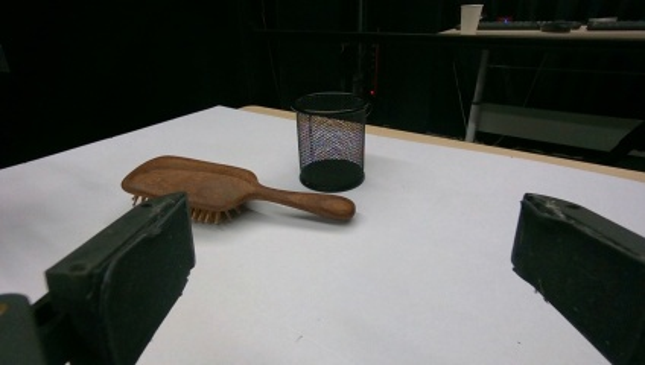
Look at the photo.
Operator: How far is the spot at pixel [251, 60] to the spot at pixel [210, 192]? (in centimetres)
Robot: 139 centimetres.
Operator: Estimate the camera's range to the spot at pixel [644, 198]. (in centimetres)
Robot: 35 centimetres.
Operator: For my depth test, please say which of the spot at pixel [251, 60] and the spot at pixel [300, 257] is the farther object.
Robot: The spot at pixel [251, 60].
Operator: What distance separates the spot at pixel [210, 192] from the camera? (in centimetres)
Robot: 32 centimetres.
Operator: depth from camera for the spot at pixel [390, 90]
(in centimetres)
Robot: 209 centimetres.
Operator: Distance of the spot at pixel [600, 324] from the lens? (in centimetres)
Robot: 7 centimetres.
Operator: What is the depth value of the spot at pixel [195, 187]? (in centimetres)
Robot: 32 centimetres.
